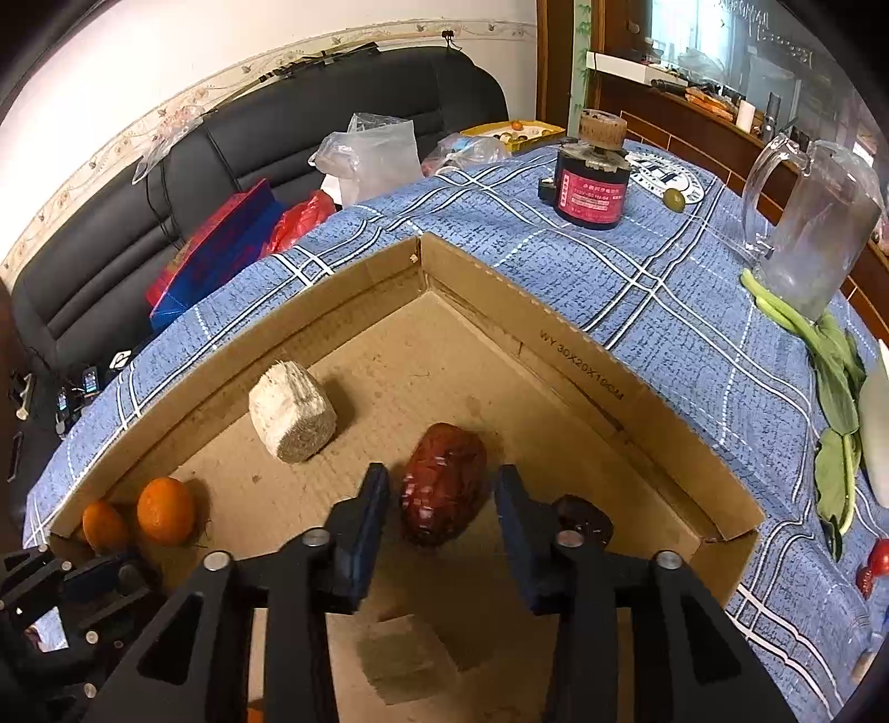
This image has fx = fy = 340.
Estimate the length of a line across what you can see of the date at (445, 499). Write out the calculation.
Physical span ≈ 4.3 cm
Edge pixels: (445, 422), (445, 542)
Span in pixels = 542 - 422 = 120 px
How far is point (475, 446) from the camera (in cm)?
11.8
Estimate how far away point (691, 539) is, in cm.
10.4
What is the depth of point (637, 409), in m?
0.110
